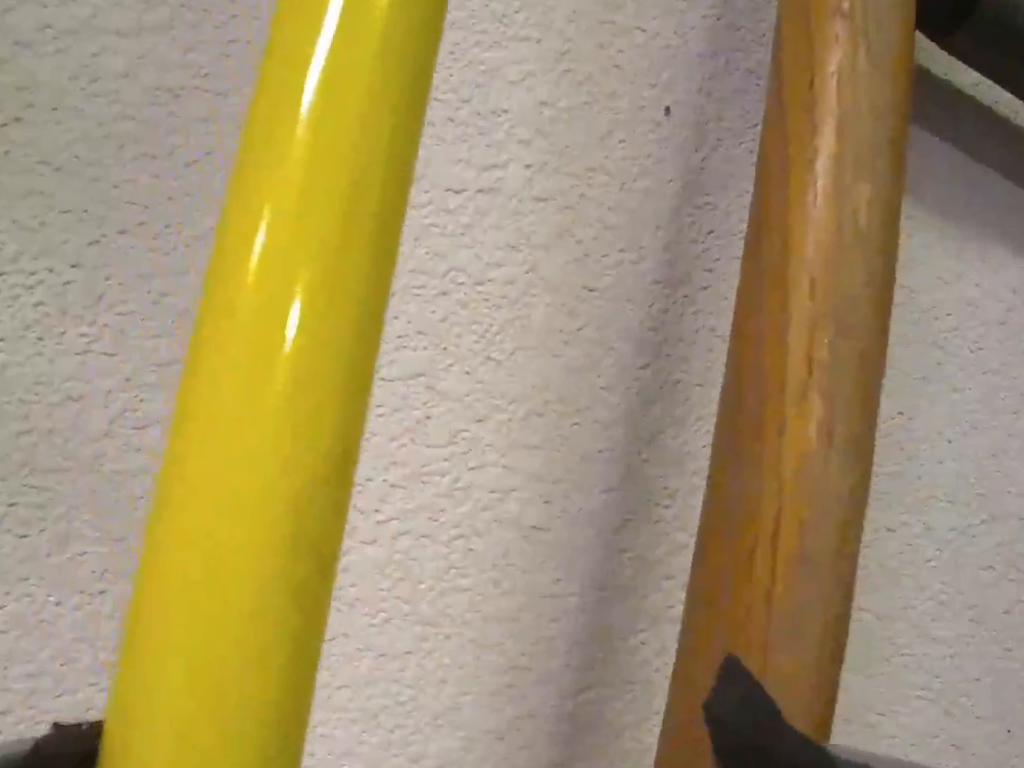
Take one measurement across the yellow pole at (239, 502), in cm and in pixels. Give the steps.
Actual size ≈ 2.1 cm
Opposite edges: (156, 487), (345, 523)
Size in pixels = √((345 - 156)² + (523 - 487)²) = 192 px
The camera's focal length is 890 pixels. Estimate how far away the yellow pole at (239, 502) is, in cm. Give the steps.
Depth = focal length × actual size / size in pixels = 890 × 2.1 / 192 = 9.7 cm
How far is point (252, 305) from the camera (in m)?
0.097
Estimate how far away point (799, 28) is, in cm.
20.3
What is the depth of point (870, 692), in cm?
27.2
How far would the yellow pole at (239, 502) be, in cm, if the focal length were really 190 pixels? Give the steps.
Depth = focal length × actual size / size in pixels = 190 × 2.1 / 192 = 2.1 cm
